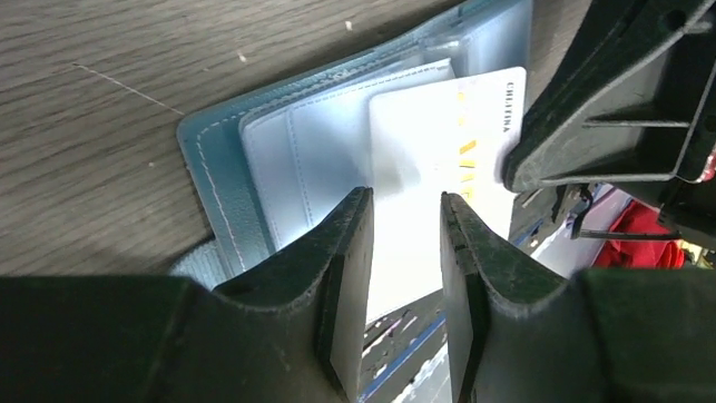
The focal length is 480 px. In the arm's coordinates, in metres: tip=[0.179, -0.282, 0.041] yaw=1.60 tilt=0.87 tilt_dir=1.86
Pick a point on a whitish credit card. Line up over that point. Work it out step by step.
Whitish credit card: pixel (419, 136)
Going straight down, the gripper lands at: (365, 172)
Gap right in the picture ≈ 0.018 m
Gap up in the picture ≈ 0.008 m
Picture right, in the arm's axes = (cos(yaw), sin(yaw)) = (cos(1.60), sin(1.60)) = (-0.029, 1.000)
Picture up, in the arm's axes = (-sin(yaw), cos(yaw)) = (-1.000, -0.029)
Move = gap right × picture right + gap up × picture up = 0.018 × (-0.029, 1.000) + 0.008 × (-1.000, -0.029) = (-0.009, 0.018) m
New position = tip + move = (0.179, -0.282) + (-0.009, 0.018) = (0.170, -0.264) m
Distance to move = √((-0.009)² + 0.018²) = 0.02012 m
Lined up already (within 0.02 m)? 0.02012 ≥ 0.02, so no
